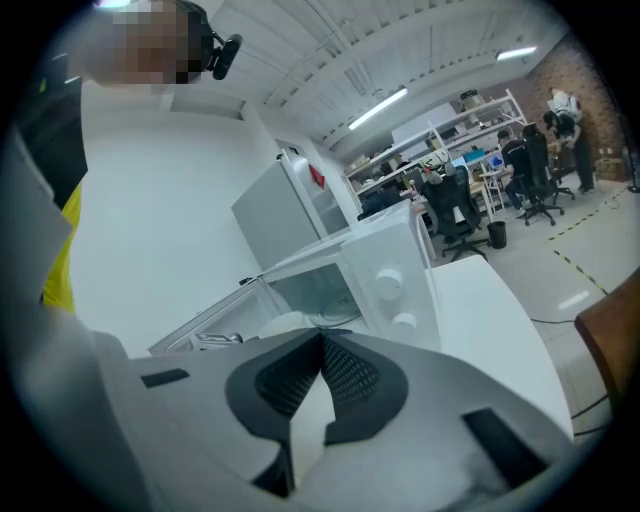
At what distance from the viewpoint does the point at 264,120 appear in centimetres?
130.1

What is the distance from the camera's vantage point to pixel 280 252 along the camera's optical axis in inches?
34.61

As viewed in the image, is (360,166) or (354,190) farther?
(354,190)

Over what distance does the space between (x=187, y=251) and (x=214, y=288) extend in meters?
0.282

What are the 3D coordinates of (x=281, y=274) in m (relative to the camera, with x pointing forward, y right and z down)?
(0.380, -0.102, 0.053)

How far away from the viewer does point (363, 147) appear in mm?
3199

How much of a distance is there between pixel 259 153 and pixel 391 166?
102.34 inches

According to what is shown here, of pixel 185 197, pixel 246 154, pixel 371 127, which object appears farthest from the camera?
pixel 371 127

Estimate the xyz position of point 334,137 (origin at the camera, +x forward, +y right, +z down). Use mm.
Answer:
(2900, 297, -2625)

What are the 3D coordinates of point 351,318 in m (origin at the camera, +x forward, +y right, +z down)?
(0.376, 0.080, 0.170)

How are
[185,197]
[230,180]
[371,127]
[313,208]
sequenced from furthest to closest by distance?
1. [371,127]
2. [230,180]
3. [185,197]
4. [313,208]

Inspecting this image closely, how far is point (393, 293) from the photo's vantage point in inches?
7.10

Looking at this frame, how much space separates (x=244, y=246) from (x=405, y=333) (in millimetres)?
1112

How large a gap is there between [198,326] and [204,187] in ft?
3.556

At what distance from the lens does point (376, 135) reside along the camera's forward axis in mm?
2793

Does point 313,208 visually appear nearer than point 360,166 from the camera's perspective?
Yes

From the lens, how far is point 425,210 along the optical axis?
1.650 metres

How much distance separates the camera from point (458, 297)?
0.941 feet

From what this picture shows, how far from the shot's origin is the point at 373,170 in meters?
3.124

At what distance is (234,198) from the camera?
1087 millimetres

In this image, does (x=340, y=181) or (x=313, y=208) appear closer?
(x=313, y=208)

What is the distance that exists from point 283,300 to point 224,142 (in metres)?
1.609

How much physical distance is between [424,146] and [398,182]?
4.546ft
